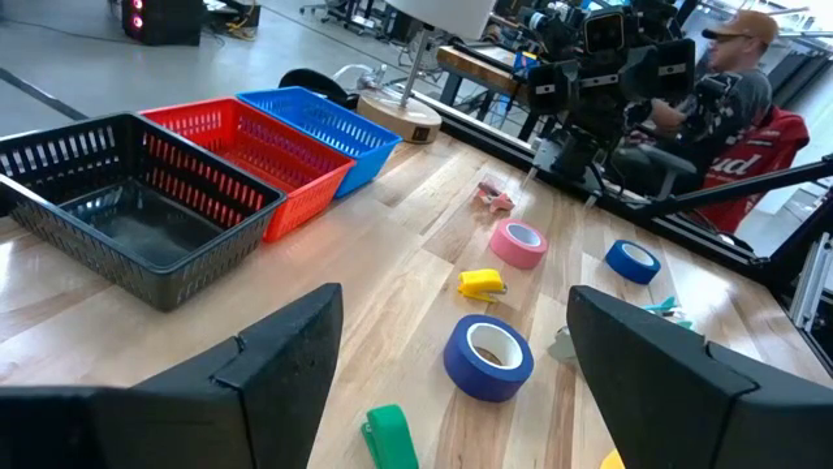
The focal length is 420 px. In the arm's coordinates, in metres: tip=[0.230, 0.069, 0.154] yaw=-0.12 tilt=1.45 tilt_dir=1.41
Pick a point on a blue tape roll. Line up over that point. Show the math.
Blue tape roll: pixel (487, 379)
Spot straight below the gripper: below the picture
Offset right in the picture ≈ 0.083 m
Offset up in the picture ≈ 0.121 m
Picture right, in the arm's axes = (cos(yaw), sin(yaw)) = (cos(-0.12), sin(-0.12)) = (0.993, -0.120)
Picture up, in the arm's axes = (-sin(yaw), cos(yaw)) = (0.120, 0.993)
Move = offset right × picture right + offset up × picture up = 0.083 × (0.993, -0.120) + 0.121 × (0.120, 0.993) = (0.097, 0.110) m
New position = tip + move = (0.230, 0.069) + (0.097, 0.110) = (0.327, 0.179) m
Distance to move = √(0.097² + 0.110²) = 0.147 m
Lined up before the move (within 0.02 m)? 0.147 ≥ 0.02, so no
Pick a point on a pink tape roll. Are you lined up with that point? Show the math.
Pink tape roll: pixel (518, 241)
Spot straight below the gripper: below the picture
Offset right in the picture ≈ 0.138 m
Offset up in the picture ≈ 0.316 m
Picture right, in the arm's axes = (cos(yaw), sin(yaw)) = (cos(-0.12), sin(-0.12)) = (0.993, -0.120)
Picture up, in the arm's axes = (-sin(yaw), cos(yaw)) = (0.120, 0.993)
Move = offset right × picture right + offset up × picture up = 0.138 × (0.993, -0.120) + 0.316 × (0.120, 0.993) = (0.175, 0.297) m
New position = tip + move = (0.230, 0.069) + (0.175, 0.297) = (0.405, 0.366) m
Distance to move = √(0.175² + 0.297²) = 0.345 m
Lined up (within 0.02 m)? 0.345 ≥ 0.02, so no
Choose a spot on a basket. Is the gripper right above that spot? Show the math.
Basket: pixel (132, 199)
Spot straight below the gripper: below the picture
Offset right in the picture ≈ -0.210 m
Offset up in the picture ≈ 0.224 m
Picture right, in the arm's axes = (cos(yaw), sin(yaw)) = (cos(-0.12), sin(-0.12)) = (0.993, -0.120)
Picture up, in the arm's axes = (-sin(yaw), cos(yaw)) = (0.120, 0.993)
Move = offset right × picture right + offset up × picture up = -0.210 × (0.993, -0.120) + 0.224 × (0.120, 0.993) = (-0.182, 0.248) m
New position = tip + move = (0.230, 0.069) + (-0.182, 0.248) = (0.048, 0.317) m
Distance to move = √((-0.182)² + 0.248²) = 0.308 m
Lined up (within 0.02 m)? 0.308 ≥ 0.02, so no
